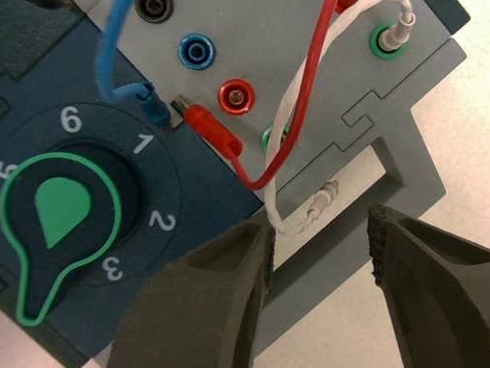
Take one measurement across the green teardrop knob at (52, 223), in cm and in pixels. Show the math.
Real size ≈ 4.1 cm
Edges: (6, 179), (93, 262)
Size in the image = √((93 − 6)² + (262 − 179)²) = 120 px
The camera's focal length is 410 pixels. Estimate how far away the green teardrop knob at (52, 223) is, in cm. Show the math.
Depth = focal length × real size / size in the image = 410 × 4.1 / 120 = 14.0 cm
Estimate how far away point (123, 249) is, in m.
0.165
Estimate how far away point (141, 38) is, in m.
0.155
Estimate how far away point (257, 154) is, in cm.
16.2
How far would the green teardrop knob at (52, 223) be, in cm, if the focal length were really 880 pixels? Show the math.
Depth = focal length × real size / size in the image = 880 × 4.1 / 120 = 30.1 cm
